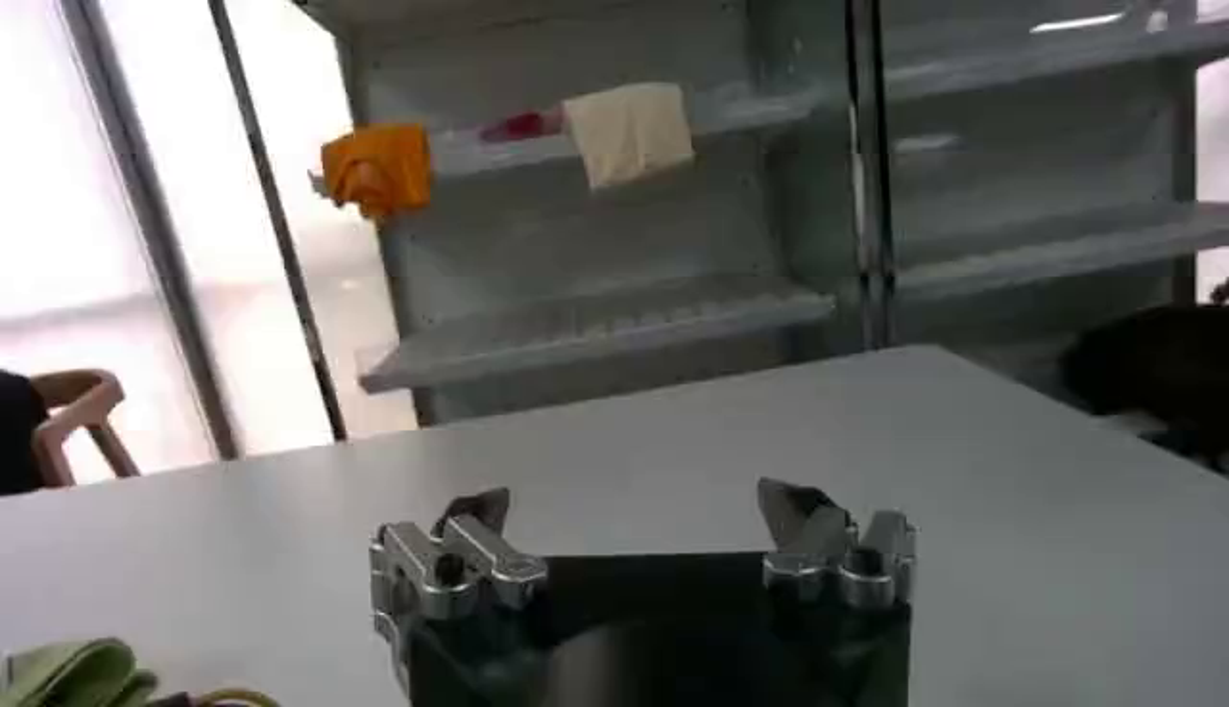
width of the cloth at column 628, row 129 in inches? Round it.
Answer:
8
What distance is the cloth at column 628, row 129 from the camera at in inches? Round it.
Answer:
44
